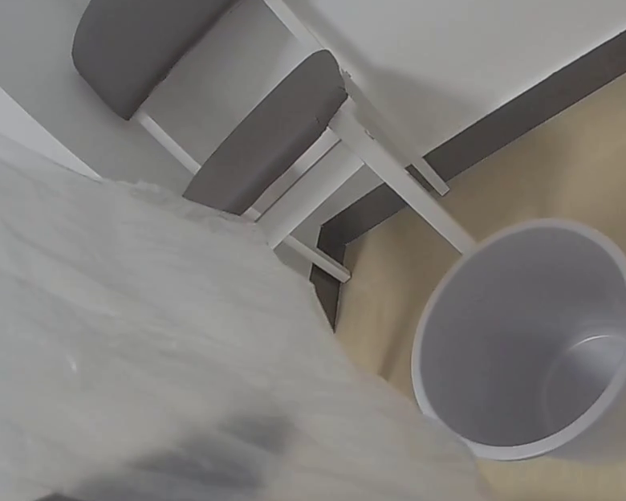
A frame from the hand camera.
- How far off is point 388,226 from whoever took this picture?
A) 644 millimeters B) 1039 millimeters
- B
- How far away does point 563,222 sit from the point where this was shot?
A) 566 millimeters B) 957 millimeters C) 335 millimeters
- C
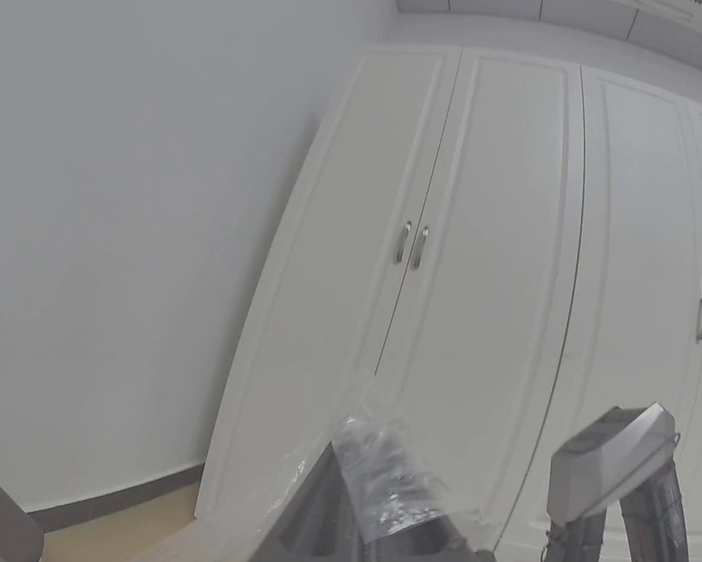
- How far off is point 532,390 from whoever took this picture?
A) 1211 millimeters B) 578 millimeters C) 132 millimeters D) 276 millimeters
- B
- How far away does point 223,271 sit from the point where this was shot?
A) 529 millimeters B) 991 millimeters
- B
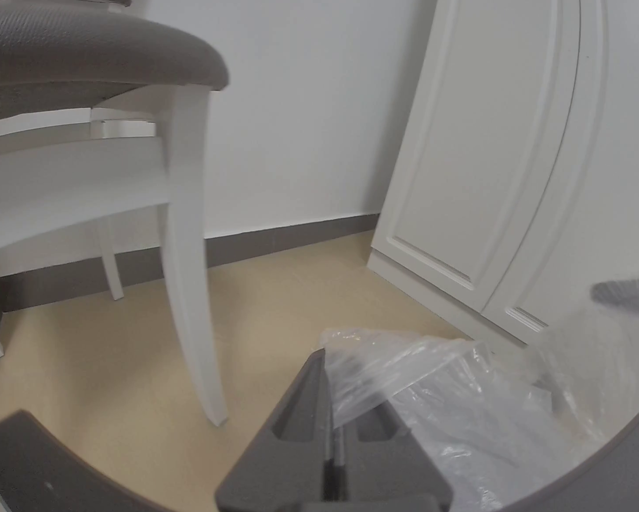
- How far off is point 287,381 from whoever took this picture?
A) 186 millimeters B) 88 millimeters C) 42 millimeters D) 393 millimeters
- D
- How far away does point 192,361 sit from the point where this was shot?
A) 209 millimeters B) 362 millimeters C) 120 millimeters D) 629 millimeters
- A
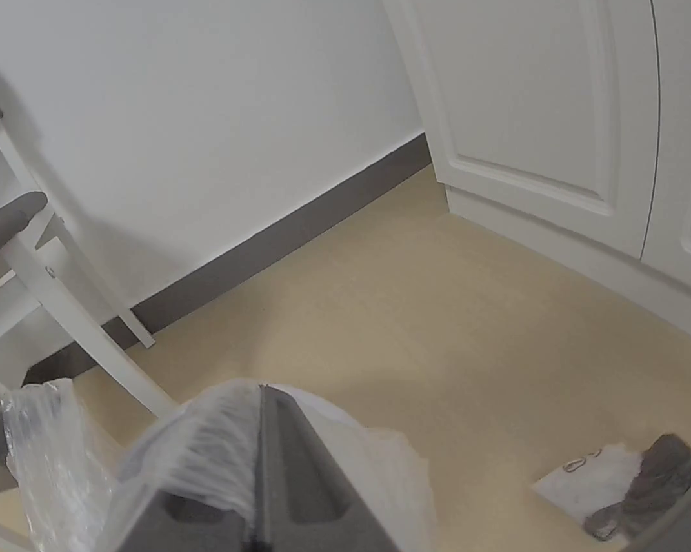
- How far off is point 385,340 from whoever took this picture?
A) 1171 millimeters B) 552 millimeters
- B
- How far away does point 288,185 sit from the point where this was shot?
A) 503 millimeters B) 738 millimeters
- B
